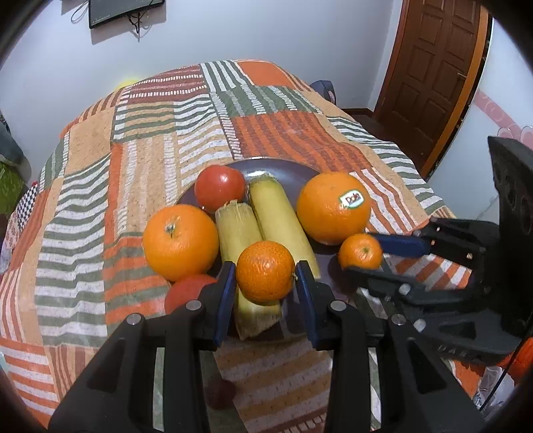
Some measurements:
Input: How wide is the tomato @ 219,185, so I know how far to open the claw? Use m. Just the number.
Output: 0.048
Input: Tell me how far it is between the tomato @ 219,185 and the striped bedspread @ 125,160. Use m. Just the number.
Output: 0.200
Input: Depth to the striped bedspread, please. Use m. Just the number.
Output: 0.252
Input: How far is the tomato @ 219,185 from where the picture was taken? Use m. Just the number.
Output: 0.178
